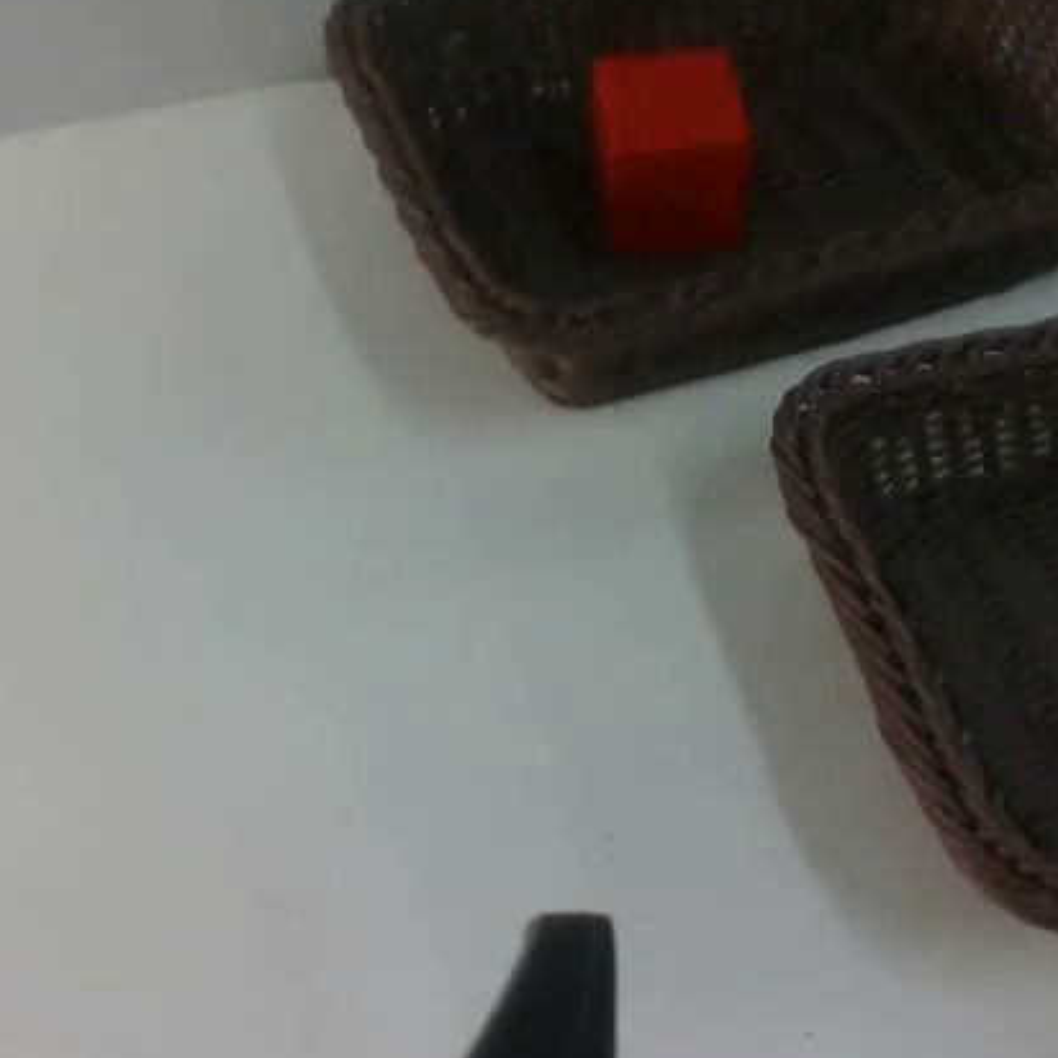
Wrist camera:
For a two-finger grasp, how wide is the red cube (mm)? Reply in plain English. Measured across, the red cube comes to 52 mm.
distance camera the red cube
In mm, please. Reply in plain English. Looking through the camera, the red cube is about 537 mm away.
